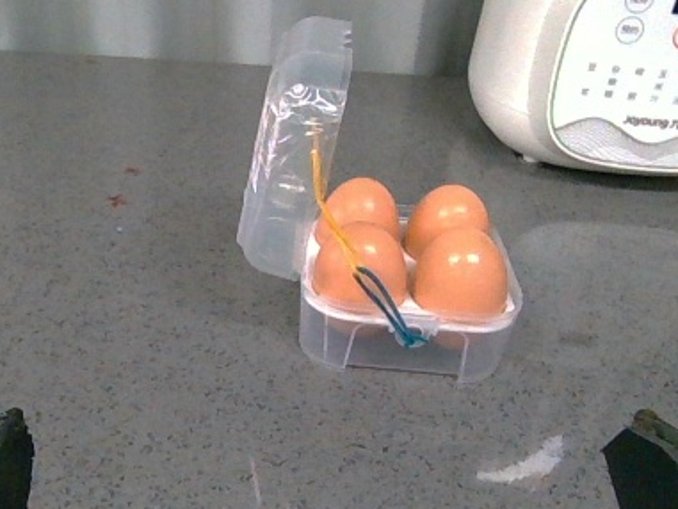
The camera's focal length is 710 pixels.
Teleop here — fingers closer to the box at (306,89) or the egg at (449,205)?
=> the box
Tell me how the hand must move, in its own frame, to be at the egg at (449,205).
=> 3.3 inches to the right / 2.7 inches down / 9.3 inches forward
